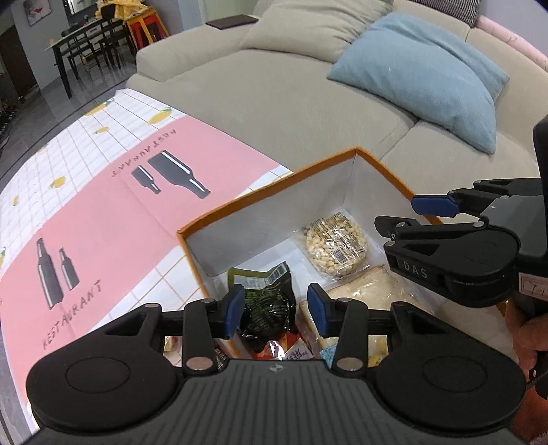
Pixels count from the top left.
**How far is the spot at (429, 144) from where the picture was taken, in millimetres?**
420 millimetres.

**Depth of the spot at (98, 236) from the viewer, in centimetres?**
34.4 centimetres.

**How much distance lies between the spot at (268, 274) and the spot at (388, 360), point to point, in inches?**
9.4 inches.

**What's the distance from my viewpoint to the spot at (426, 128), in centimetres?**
44.8 centimetres.

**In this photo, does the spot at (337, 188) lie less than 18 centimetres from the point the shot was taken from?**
No.

